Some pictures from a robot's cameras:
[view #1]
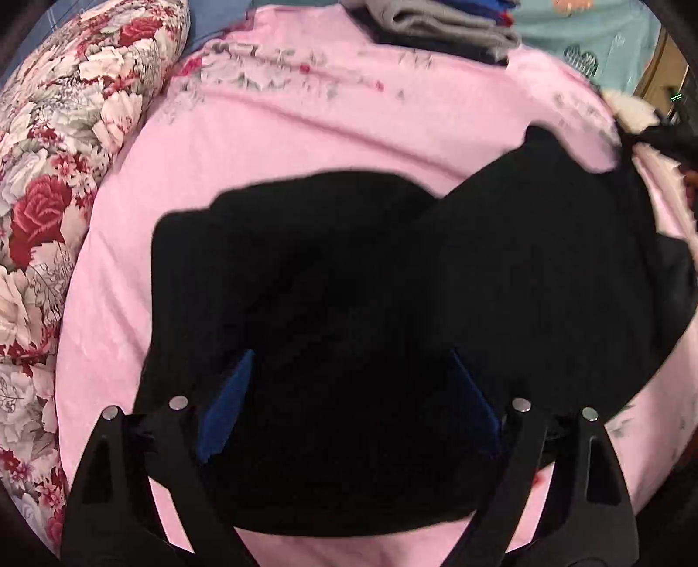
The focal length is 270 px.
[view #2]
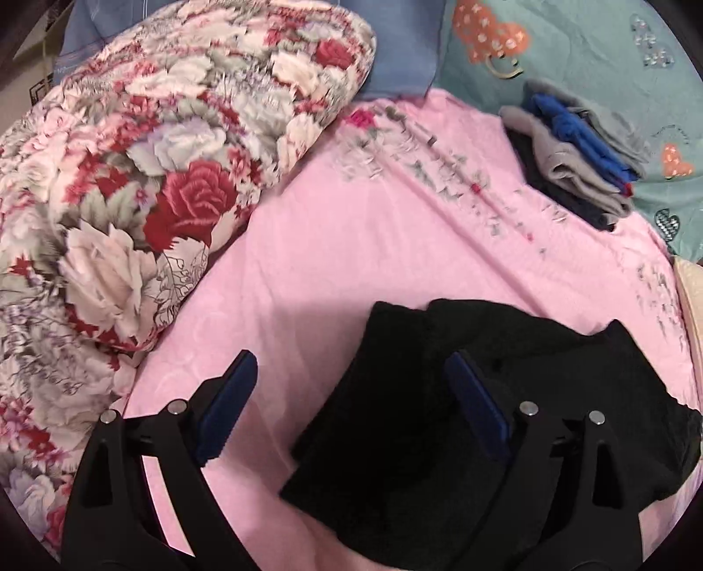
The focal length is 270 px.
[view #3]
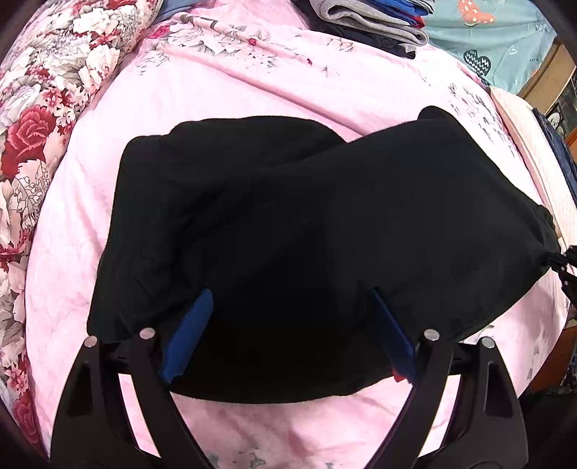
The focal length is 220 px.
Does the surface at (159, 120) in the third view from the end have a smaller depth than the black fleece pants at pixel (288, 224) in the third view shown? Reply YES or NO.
NO

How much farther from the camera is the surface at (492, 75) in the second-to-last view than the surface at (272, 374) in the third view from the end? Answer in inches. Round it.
10 in

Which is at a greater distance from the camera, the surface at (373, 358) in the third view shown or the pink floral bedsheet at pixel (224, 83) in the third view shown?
the pink floral bedsheet at pixel (224, 83) in the third view shown

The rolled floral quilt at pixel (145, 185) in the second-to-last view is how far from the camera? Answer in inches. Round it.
about 5 in

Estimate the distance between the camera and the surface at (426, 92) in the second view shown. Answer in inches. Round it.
about 14 in

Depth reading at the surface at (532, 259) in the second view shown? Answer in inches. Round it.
about 10 in

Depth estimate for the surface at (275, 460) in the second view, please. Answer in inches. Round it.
about 5 in

